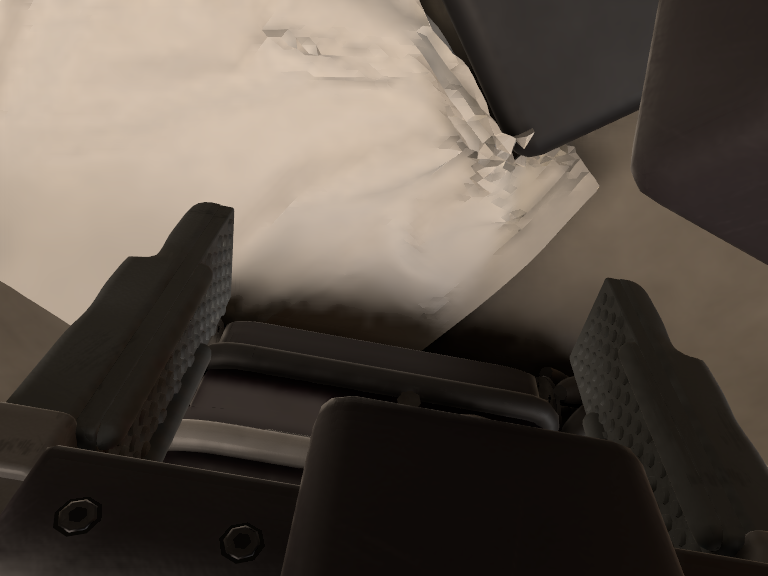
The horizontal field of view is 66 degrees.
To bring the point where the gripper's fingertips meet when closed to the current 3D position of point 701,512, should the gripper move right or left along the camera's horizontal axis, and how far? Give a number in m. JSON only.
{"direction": "right", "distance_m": 0.043}

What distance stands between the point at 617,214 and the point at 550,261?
0.189 feet

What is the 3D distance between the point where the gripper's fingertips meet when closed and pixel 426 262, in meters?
0.300

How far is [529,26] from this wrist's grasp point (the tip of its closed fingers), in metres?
0.235

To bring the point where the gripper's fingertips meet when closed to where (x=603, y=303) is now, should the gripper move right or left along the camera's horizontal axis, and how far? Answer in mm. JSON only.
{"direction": "right", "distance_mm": 48}

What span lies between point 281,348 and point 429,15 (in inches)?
9.61

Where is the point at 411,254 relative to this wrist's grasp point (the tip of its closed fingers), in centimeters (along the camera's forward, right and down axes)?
(29.5, 1.3, -2.5)

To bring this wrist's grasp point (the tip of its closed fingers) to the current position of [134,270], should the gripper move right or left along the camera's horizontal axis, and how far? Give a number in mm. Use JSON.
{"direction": "left", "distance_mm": 57}

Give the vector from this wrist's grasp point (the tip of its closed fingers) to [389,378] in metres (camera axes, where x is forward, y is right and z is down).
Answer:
(0.243, -0.004, 0.061)

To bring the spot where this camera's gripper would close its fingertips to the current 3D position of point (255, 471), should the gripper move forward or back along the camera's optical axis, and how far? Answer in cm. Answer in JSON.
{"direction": "forward", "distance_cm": 18.1}

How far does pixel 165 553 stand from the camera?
63mm

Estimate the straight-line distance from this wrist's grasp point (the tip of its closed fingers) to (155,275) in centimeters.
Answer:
6.6

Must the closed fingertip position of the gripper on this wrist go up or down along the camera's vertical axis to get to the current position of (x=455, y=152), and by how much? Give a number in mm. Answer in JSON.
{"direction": "up", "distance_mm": 88}

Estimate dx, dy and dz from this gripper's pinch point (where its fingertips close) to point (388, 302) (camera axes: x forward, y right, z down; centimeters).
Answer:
(32.2, -0.4, 1.2)

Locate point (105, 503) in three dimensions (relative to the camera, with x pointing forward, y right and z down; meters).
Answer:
(0.066, -0.031, 0.024)

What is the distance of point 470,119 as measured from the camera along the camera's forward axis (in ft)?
1.199

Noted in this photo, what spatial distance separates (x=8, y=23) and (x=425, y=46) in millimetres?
264

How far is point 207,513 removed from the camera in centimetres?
6.7

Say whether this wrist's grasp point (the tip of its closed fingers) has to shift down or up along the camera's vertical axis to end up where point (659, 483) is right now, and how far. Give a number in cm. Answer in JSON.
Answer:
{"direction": "down", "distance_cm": 3.7}

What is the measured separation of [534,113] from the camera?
355 millimetres
